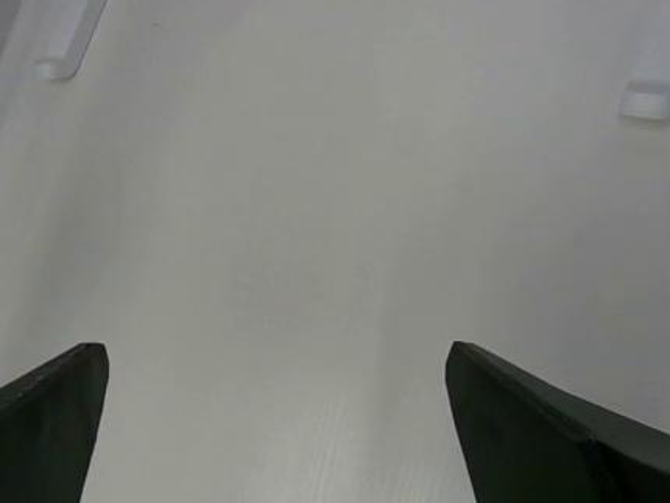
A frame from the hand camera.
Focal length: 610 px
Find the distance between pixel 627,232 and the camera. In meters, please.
0.377 meters.
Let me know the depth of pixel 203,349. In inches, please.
17.7 inches.
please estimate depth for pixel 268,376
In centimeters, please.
42.7 centimeters.
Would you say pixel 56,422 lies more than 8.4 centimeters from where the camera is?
Yes.
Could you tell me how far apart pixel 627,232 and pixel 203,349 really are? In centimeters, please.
29.4 centimeters.
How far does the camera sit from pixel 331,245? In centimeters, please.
43.9 centimeters.
